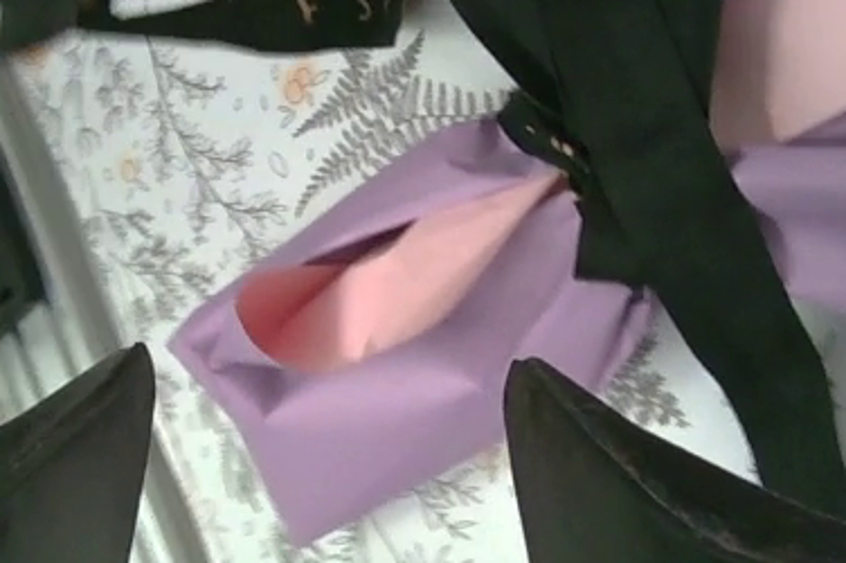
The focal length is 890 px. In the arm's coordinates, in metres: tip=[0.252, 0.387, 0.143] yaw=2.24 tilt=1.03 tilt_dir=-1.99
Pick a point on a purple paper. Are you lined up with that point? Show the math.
Purple paper: at (349, 438)
Spot straight below the gripper: (541, 337)
Error right in the picture ≈ -0.062 m
Error up in the picture ≈ -0.033 m
Picture right, in the arm's axes = (cos(yaw), sin(yaw)) = (cos(2.24), sin(2.24)) = (-0.620, 0.784)
Picture up, in the arm's axes = (-sin(yaw), cos(yaw)) = (-0.784, -0.620)
Move = error right * picture right + error up * picture up = -0.062 * (-0.620, 0.784) + (-0.033) * (-0.784, -0.620) = (0.064, -0.028) m
Goal = tip + move = (0.252, 0.387) + (0.064, -0.028) = (0.316, 0.359) m
Distance to move = sqrt(0.064^2 + (-0.028)^2) = 0.070 m
Lined up (within 0.02 m)? 0.070 >= 0.02, so no
